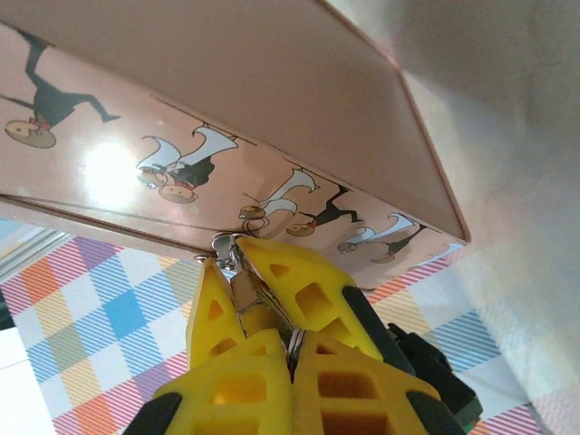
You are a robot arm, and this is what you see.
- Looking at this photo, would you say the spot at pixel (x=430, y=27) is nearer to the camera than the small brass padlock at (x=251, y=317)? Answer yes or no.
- no
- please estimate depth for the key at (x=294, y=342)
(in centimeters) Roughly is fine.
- That's 8 centimeters.
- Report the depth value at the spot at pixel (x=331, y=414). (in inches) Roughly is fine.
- 2 inches.
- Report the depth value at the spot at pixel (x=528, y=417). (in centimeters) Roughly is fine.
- 61 centimeters.
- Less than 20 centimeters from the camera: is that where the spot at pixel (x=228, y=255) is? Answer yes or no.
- yes
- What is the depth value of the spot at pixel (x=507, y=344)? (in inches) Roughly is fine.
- Somewhere near 19 inches.
